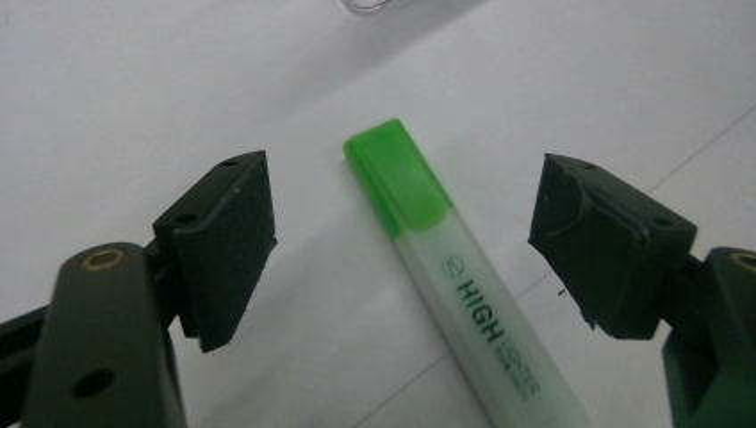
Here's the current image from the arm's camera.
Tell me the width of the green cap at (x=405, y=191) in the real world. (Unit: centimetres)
about 2.3 centimetres
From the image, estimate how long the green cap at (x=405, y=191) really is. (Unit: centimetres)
about 4.0 centimetres
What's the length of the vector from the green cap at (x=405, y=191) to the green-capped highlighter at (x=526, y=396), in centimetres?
about 7.1 centimetres
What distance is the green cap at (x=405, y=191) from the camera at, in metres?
about 0.129 metres
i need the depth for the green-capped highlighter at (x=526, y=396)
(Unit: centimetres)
about 10.9 centimetres
